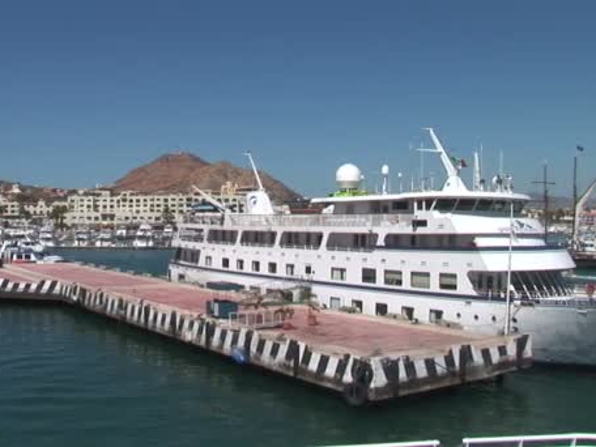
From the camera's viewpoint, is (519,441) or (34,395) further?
(34,395)

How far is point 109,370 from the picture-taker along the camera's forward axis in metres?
27.5

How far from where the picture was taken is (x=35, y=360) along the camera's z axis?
29.2m

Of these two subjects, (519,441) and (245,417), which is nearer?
(519,441)

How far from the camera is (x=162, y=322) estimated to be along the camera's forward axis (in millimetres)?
32488

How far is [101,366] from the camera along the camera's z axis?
28.2 m

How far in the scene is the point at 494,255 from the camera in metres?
28.4

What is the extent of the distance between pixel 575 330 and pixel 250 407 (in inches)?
529

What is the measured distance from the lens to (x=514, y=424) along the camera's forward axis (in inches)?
829

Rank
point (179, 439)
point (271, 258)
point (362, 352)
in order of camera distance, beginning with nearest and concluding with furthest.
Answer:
point (179, 439)
point (362, 352)
point (271, 258)

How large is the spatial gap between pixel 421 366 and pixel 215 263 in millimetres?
24024

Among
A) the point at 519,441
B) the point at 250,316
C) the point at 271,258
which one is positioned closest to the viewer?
the point at 519,441

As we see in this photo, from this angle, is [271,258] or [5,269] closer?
[271,258]

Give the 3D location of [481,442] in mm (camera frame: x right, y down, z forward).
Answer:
(3452, 4127, 12449)

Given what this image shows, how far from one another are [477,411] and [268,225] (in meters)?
19.6

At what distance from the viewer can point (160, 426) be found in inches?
794

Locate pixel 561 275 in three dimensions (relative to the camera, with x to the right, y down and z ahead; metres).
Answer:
(12.25, 2.41, 30.99)

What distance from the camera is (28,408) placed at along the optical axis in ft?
70.8

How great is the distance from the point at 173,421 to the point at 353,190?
808 inches

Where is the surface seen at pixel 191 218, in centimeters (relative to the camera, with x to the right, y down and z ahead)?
(-801, -34, 4851)

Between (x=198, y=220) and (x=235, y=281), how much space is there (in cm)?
803

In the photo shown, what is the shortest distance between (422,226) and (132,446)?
676 inches

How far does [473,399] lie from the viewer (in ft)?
76.7
